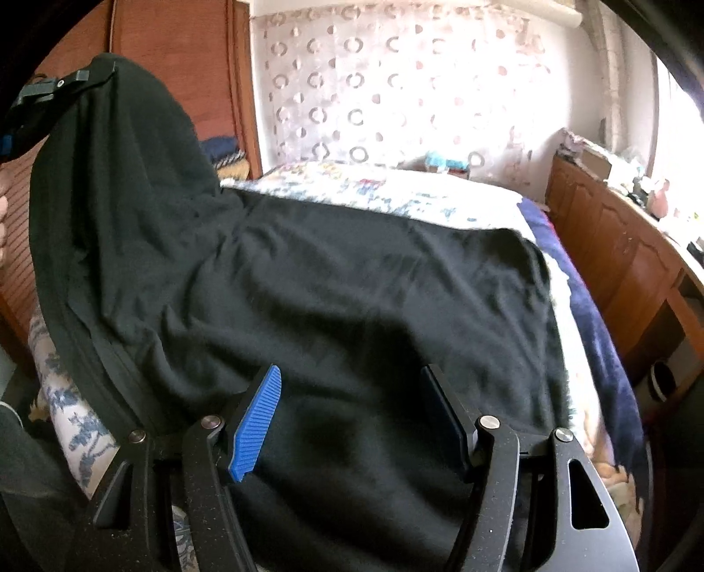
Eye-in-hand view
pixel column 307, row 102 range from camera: 1.69 meters
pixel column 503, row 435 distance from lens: 0.06 meters
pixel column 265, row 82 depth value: 1.59 meters
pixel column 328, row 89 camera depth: 1.58 meters
